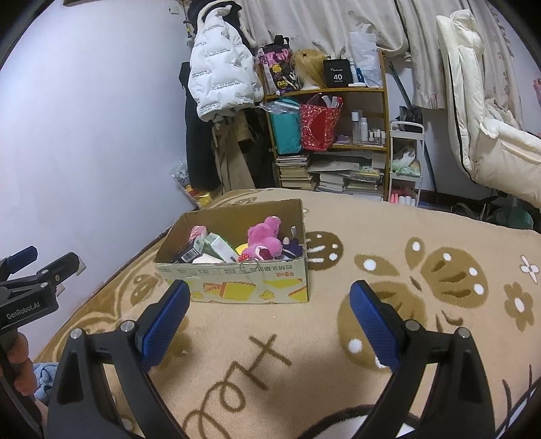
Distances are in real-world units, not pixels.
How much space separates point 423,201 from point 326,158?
773 mm

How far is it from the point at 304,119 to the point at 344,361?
3.541 feet

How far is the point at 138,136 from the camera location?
3.351ft

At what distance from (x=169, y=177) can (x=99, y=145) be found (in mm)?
553

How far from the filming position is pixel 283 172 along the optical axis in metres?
1.283

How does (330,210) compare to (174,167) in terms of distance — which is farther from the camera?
(174,167)

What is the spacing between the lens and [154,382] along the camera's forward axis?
0.715ft

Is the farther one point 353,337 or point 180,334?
point 180,334

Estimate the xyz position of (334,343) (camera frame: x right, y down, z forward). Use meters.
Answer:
(0.093, 0.173, 0.255)

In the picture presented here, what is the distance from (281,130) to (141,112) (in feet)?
2.916

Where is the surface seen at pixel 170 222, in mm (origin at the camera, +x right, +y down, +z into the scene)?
(-707, -14, 1368)

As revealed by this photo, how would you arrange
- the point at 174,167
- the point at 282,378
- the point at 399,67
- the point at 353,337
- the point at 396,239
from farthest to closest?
1. the point at 174,167
2. the point at 399,67
3. the point at 396,239
4. the point at 353,337
5. the point at 282,378

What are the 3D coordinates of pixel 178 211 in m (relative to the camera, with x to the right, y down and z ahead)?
(-0.663, -0.088, 1.403)

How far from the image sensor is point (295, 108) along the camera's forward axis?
3.331 ft

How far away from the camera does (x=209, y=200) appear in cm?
134.4

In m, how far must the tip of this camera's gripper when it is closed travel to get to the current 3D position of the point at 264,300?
0.220

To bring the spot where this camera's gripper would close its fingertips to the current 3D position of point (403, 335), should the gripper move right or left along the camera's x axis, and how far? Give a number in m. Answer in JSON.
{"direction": "right", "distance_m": 0.052}

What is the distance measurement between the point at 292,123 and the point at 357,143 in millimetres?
390

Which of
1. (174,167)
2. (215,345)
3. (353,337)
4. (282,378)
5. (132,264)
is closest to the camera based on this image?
(282,378)

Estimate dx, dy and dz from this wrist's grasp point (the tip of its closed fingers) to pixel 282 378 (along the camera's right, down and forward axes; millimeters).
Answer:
(16, 173, 96)

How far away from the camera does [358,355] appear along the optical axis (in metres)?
0.230

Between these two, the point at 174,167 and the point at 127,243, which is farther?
the point at 174,167

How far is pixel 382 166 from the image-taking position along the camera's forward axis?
106.7cm

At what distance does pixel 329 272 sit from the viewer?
36.5cm

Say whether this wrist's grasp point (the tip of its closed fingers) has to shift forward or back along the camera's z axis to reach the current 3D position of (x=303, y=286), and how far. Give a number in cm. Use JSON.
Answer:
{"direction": "forward", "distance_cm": 16.9}

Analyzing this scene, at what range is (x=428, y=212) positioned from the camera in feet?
1.490

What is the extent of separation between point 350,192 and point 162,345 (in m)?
1.284
